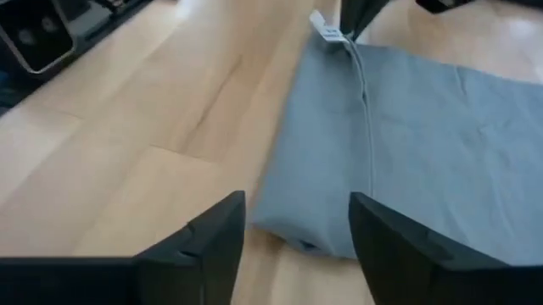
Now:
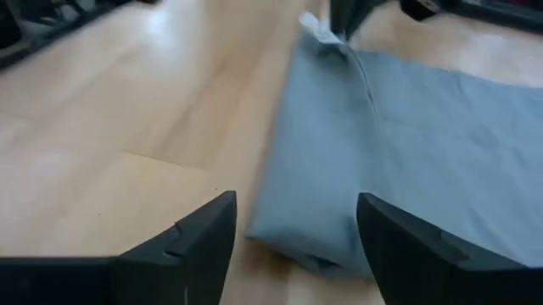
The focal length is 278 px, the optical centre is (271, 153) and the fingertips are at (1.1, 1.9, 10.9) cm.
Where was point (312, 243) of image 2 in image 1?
[299, 229]
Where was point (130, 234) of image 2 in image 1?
[156, 226]
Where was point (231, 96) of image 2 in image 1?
[244, 94]
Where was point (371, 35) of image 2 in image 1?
[385, 25]
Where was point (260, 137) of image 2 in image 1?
[268, 134]
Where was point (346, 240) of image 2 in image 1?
[328, 227]
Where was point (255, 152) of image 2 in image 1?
[263, 148]
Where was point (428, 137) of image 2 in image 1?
[419, 135]
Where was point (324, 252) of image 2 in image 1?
[308, 237]
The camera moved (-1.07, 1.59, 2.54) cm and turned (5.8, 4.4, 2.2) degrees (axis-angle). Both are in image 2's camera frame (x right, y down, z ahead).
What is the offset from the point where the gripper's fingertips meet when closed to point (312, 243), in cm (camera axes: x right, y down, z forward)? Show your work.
In image 1: (299, 229)
Lens distortion: small
With the camera's turn undone = (299, 229) rotated by (-5.8, -4.4, -2.2) degrees = (282, 259)
Shift in x = 282 - 312 = -30 px
Pixels from centre = 282 - 271 = 11 px
Depth = (focal length · move right - pixels from centre · move ahead) / shift = (278 · (-1.07) - 11 · 2.54) / (-30) = (-297.46 - 27.94) / (-30) = -325.4 / (-30) = 10.8 cm
Right of the camera = (x - centre x) · depth / focal length = (312 - 271) · 10.8 / 278 = 1.6 cm
Down from the camera = (y - centre y) · depth / focal length = (243 - 153) · 10.8 / 278 = 3.5 cm
From the fingertips = (right, down, depth) - fingertips = (1.6, 3.5, 10.8) - (1.1, 1.9, 10.9) = (0.5, 1.6, -0.1) cm
Would the fingertips close on that exact spot? maybe
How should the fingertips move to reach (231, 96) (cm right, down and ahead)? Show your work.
In image 1: (244, 94)
Lens distortion: small
With the camera's turn undone = (244, 94) rotated by (-5.8, -4.4, -2.2) degrees = (221, 124)
Shift in y = 124 - 96 = 28 px
Pixels from centre = 124 - 153 = -29 px
Depth = (focal length · move down - pixels from centre · move ahead) / shift = (278 · 1.59 - (-29) · 2.54) / 28 = (442.02 - (-73.66)) / 28 = 515.68 / 28 = 18.4 cm
Right of the camera = (x - centre x) · depth / focal length = (231 - 271) · 18.4 / 278 = -2.6 cm
Down from the camera = (y - centre y) · depth / focal length = (96 - 153) · 18.4 / 278 = -3.8 cm
From the fingertips = (right, down, depth) - fingertips = (-2.6, -3.8, 18.4) - (1.1, 1.9, 10.9) = (-3.7, -5.7, 7.5) cm
Would the fingertips close on that exact spot? no
